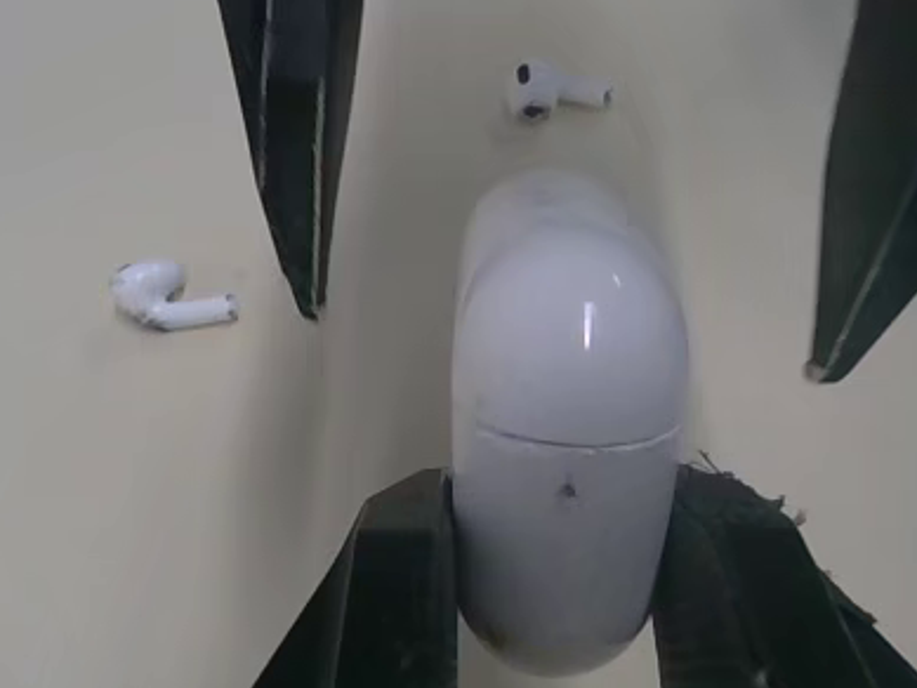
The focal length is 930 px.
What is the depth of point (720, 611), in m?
0.069
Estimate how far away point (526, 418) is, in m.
0.075
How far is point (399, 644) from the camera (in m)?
0.067
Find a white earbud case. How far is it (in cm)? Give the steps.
Position in the image: (566, 439)
Edges: (451, 424), (682, 424)
Span in the image = 682 − 451 = 231 px
Real span ≈ 2.0 cm
Depth = focal length × real span ÷ span in the image = 930 × 2.0 ÷ 231 = 8.1 cm
